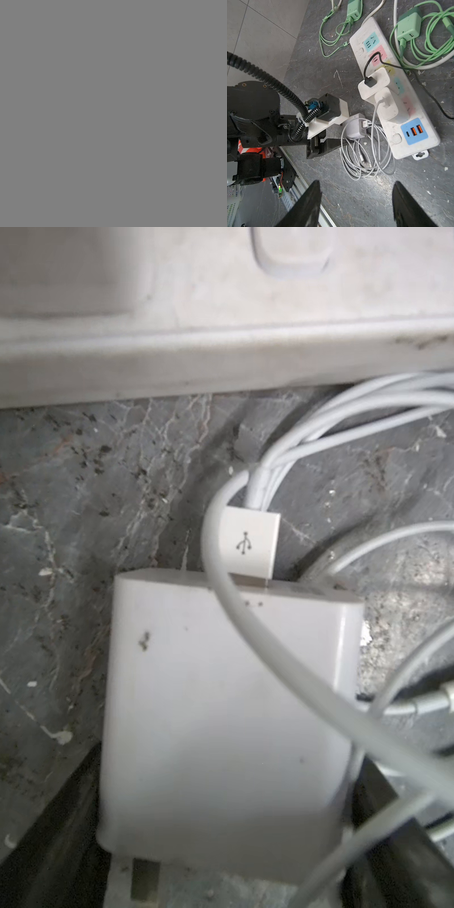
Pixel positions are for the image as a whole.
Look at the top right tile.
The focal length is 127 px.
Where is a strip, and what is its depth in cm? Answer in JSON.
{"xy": [424, 141], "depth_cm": 20.2}
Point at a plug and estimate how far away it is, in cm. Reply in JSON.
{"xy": [355, 128], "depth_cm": 28.7}
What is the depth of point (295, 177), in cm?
43.3
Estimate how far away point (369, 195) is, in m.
0.273
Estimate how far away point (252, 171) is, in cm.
38.9
